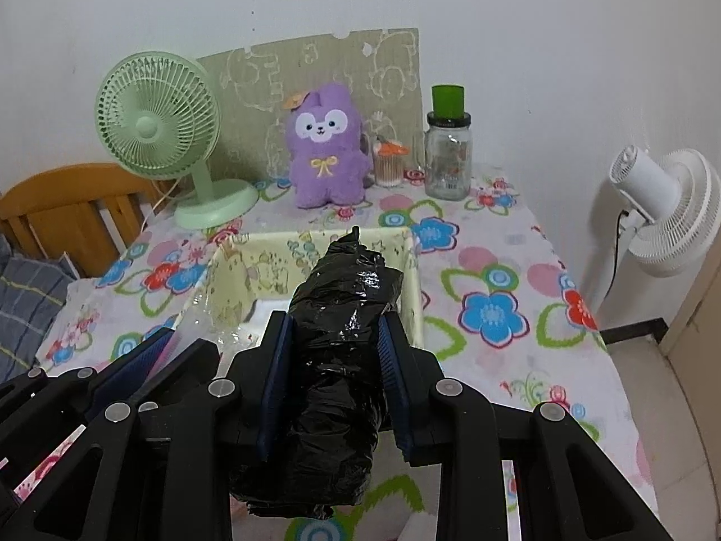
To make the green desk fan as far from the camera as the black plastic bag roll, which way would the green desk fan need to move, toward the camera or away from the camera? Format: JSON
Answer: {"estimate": "toward the camera"}
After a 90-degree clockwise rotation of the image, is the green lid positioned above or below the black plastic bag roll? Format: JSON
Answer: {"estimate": "below"}
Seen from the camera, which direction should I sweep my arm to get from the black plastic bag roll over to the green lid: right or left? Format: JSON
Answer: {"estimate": "right"}
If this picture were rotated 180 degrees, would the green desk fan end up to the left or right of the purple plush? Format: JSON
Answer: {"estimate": "right"}
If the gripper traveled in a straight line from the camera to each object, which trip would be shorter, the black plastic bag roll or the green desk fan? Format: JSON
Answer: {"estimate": "the black plastic bag roll"}
